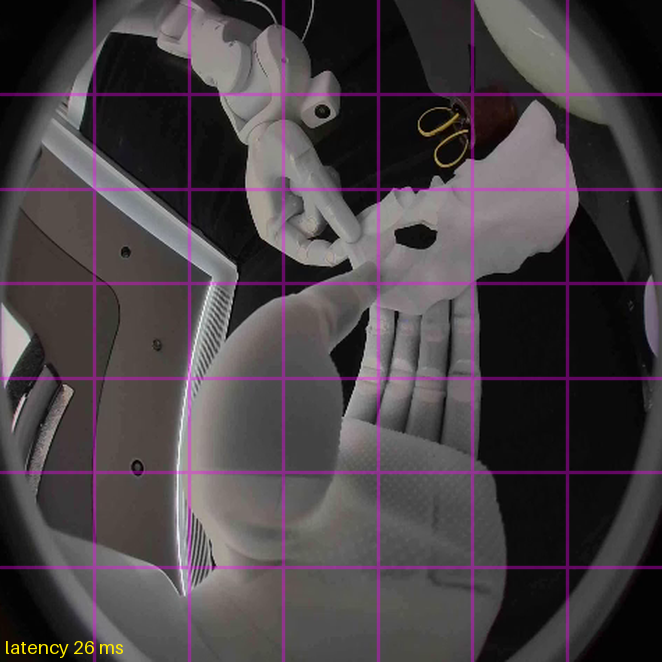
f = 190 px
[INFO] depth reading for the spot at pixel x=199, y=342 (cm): 106
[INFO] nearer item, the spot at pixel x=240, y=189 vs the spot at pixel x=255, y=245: spot at pixel x=240, y=189
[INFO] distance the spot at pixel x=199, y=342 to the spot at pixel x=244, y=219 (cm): 80
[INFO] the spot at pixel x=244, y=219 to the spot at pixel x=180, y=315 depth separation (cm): 27
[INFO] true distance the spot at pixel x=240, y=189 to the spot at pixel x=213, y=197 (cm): 21
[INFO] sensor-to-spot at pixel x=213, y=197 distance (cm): 107
